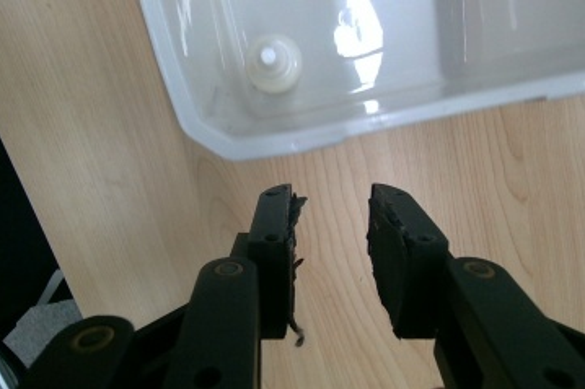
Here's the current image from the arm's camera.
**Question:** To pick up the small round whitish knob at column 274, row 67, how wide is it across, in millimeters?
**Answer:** roughly 35 millimeters

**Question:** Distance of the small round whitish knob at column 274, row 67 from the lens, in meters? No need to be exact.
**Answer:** I'd say 0.23 meters.

